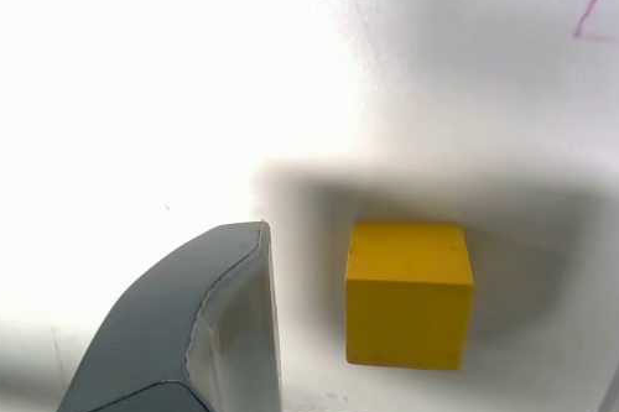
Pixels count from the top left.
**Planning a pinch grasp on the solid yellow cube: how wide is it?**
approx. 4.0 cm

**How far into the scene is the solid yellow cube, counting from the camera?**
approx. 16.1 cm

